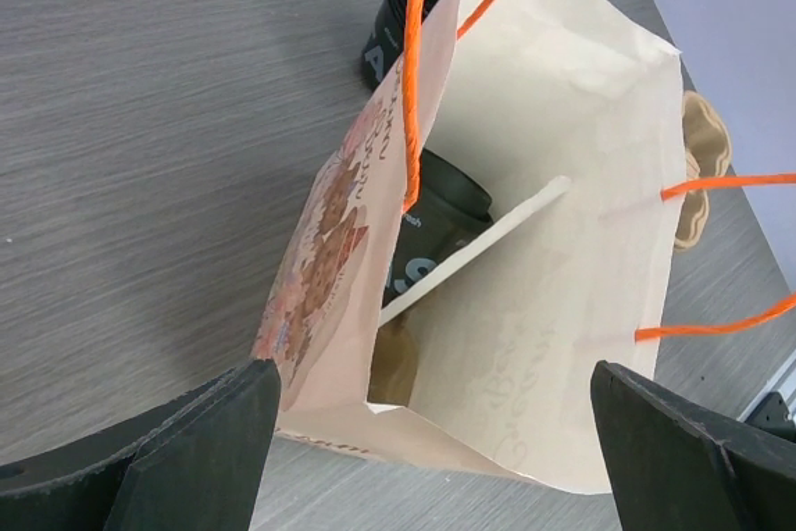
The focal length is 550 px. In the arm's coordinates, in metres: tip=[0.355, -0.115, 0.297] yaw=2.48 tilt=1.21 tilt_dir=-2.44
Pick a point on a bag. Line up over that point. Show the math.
Bag: pixel (553, 104)
Spot straight below the gripper: (246, 424)
Error right in the image ≈ 0.115 m
Error up in the image ≈ 0.170 m
Image right, in the arm's axes = (cos(yaw), sin(yaw)) = (cos(2.48), sin(2.48)) = (-0.789, 0.614)
Image up, in the arm's axes = (-sin(yaw), cos(yaw)) = (-0.614, -0.789)
Move = error right × image right + error up × image up = 0.115 × (-0.789, 0.614) + 0.170 × (-0.614, -0.789) = (-0.195, -0.064) m
Target = tip + move = (0.355, -0.115) + (-0.195, -0.064) = (0.160, -0.179) m
Length of the move = √((-0.195)² + (-0.064)²) = 0.205 m
Lined up before moving (within 0.02 m)? 0.205 ≥ 0.02, so no
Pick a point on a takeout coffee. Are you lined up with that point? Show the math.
Takeout coffee: pixel (449, 216)
Spot straight below the gripper: (246, 424)
Error right in the image ≈ 0.087 m
Error up in the image ≈ 0.123 m
Image right, in the arm's axes = (cos(yaw), sin(yaw)) = (cos(2.48), sin(2.48)) = (-0.789, 0.614)
Image up, in the arm's axes = (-sin(yaw), cos(yaw)) = (-0.614, -0.789)
Move = error right × image right + error up × image up = 0.087 × (-0.789, 0.614) + 0.123 × (-0.614, -0.789) = (-0.144, -0.044) m
Target = tip + move = (0.355, -0.115) + (-0.144, -0.044) = (0.211, -0.159) m
Length of the move = √((-0.144)² + (-0.044)²) = 0.151 m
Lined up (within 0.02 m)? 0.151 ≥ 0.02, so no
